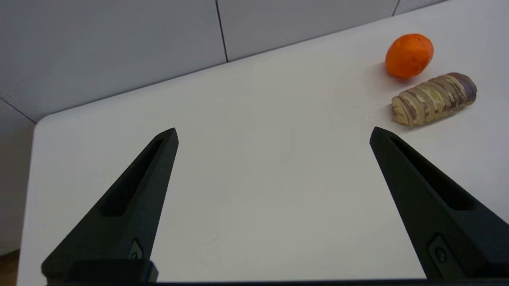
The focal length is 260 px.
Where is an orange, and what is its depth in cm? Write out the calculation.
Location: (408, 56)
Edge pixels: (393, 43), (424, 68)
Apparent size = √((424 − 393)² + (68 − 43)²) = 40 px
Real size ≈ 7.1 cm
Depth = focal length × real size / apparent size = 260 × 7.1 / 40 = 46.1 cm
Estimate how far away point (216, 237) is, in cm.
36.7
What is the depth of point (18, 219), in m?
0.751
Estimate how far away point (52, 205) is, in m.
0.406
